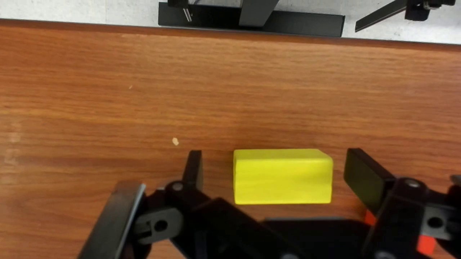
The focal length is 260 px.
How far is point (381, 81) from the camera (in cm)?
18.7
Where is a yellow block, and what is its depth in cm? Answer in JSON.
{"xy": [282, 176], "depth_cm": 16.2}
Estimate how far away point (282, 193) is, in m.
0.164
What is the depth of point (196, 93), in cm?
18.5
